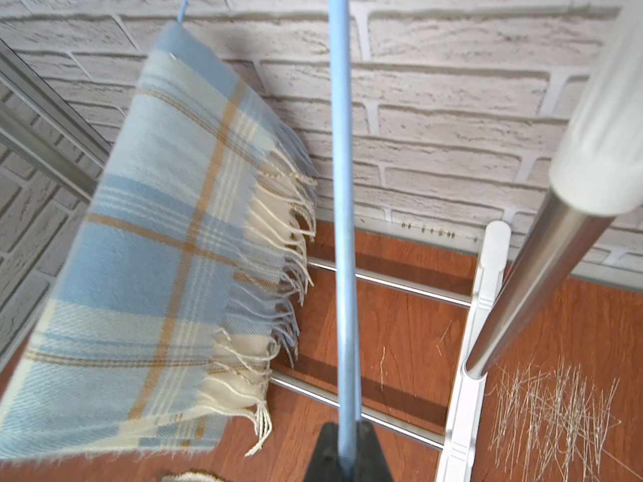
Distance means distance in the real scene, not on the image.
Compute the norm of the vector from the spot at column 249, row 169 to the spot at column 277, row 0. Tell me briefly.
Approximately 6.1 in.
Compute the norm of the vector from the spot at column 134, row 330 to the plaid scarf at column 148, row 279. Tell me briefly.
Approximately 1.5 in.
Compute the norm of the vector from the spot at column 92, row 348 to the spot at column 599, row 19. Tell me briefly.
Approximately 16.5 in.
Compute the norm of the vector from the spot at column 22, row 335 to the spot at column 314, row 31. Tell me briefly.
Approximately 28.2 in.
